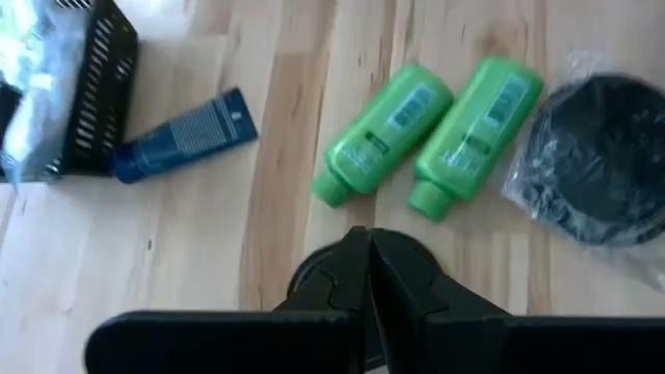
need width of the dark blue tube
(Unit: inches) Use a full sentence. A gripper closing on the dark blue tube needs an opening of about 1.4 inches.
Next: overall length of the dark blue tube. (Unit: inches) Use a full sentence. Measured along its longest side, the dark blue tube is about 4.2 inches.
